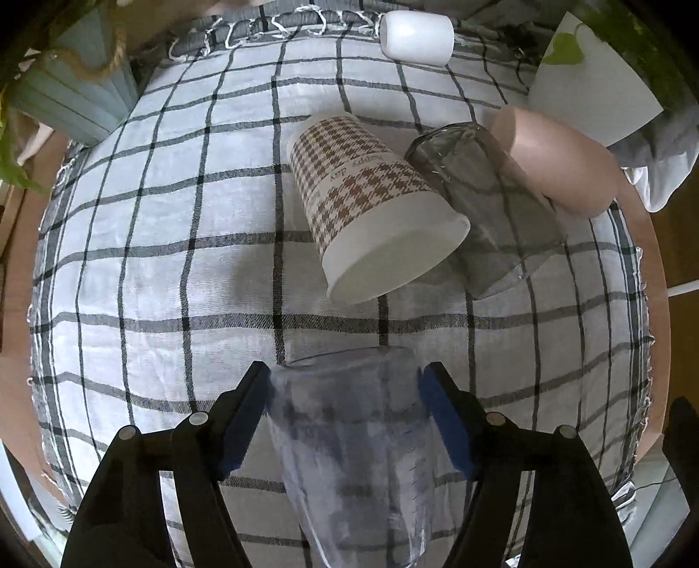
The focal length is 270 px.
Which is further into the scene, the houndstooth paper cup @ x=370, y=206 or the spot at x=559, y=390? spot at x=559, y=390
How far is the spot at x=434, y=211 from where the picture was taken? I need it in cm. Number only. 9.5
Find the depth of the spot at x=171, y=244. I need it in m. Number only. 0.154
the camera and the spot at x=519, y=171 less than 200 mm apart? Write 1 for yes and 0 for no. 1
